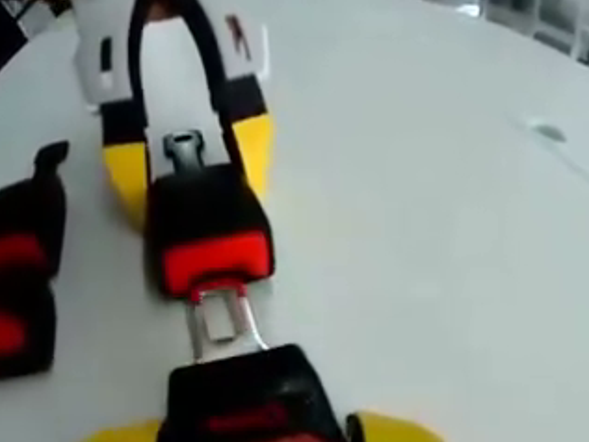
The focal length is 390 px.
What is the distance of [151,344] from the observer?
144mm

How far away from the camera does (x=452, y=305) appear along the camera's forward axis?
16.7 cm

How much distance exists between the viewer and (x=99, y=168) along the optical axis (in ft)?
0.805

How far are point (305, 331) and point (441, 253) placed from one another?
3.37 inches

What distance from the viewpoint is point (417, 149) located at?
277mm

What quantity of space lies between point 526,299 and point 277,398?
139mm

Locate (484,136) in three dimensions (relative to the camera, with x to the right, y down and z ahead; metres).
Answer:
(0.164, -0.074, 0.305)

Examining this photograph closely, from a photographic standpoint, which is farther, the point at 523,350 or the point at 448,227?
the point at 448,227

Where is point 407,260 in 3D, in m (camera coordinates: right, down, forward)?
(0.056, 0.019, 0.188)

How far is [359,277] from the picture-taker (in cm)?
17.8

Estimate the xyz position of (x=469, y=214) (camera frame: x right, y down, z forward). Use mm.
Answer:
(105, -5, 220)

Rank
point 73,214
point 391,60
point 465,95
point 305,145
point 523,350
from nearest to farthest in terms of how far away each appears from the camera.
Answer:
point 523,350 < point 73,214 < point 305,145 < point 465,95 < point 391,60

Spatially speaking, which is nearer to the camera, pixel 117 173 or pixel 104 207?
pixel 117 173

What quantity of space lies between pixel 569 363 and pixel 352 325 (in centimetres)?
10.9

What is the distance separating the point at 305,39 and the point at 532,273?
1.470 ft

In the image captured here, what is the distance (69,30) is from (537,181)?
933mm

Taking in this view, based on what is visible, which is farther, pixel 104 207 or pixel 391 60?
pixel 391 60

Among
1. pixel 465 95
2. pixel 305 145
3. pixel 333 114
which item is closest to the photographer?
pixel 305 145

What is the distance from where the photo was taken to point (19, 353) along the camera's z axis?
0.114 meters

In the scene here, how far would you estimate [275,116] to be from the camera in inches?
12.09

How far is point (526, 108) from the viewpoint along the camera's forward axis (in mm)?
381

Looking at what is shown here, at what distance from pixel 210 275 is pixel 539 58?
0.792 meters

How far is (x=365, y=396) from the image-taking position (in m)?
0.132
